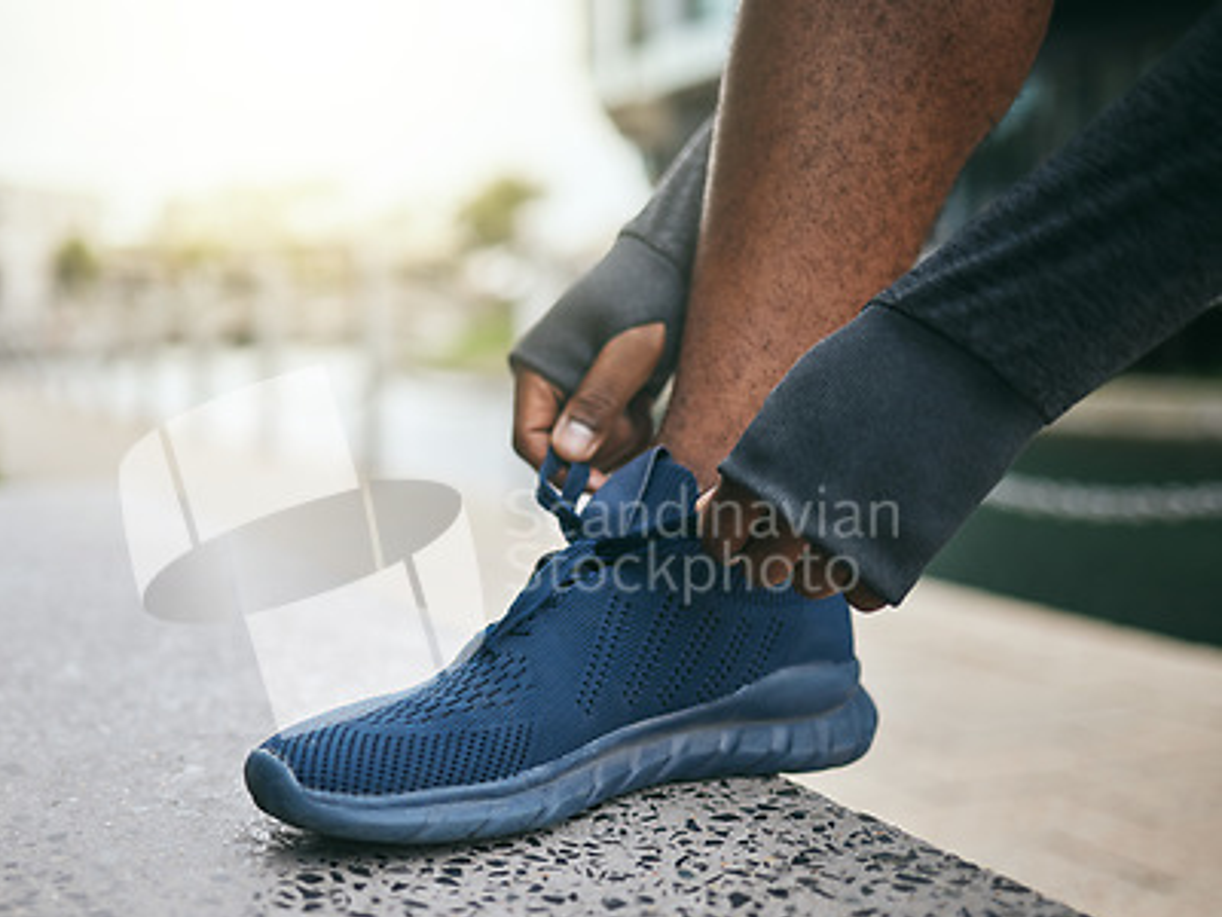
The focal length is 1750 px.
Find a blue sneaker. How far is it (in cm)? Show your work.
Location: (588, 689)
Edges: (258, 799), (844, 603)
Size in the image = sqrt((844 - 258)^2 + (799 - 603)^2) = 618 px
True size: about 27.6 cm
Depth = focal length * true size / size in the image = 1750 * 27.6 / 618 = 78.2 cm
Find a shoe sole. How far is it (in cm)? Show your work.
Location: (606, 765)
Edges: (270, 814), (875, 710)
Size in the image = sqrt((875 - 270)^2 + (814 - 710)^2) = 614 px
True size: about 28.4 cm
Depth = focal length * true size / size in the image = 1750 * 28.4 / 614 = 80.9 cm
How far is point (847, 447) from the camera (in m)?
0.670
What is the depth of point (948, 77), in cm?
82.8
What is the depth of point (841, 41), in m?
0.832
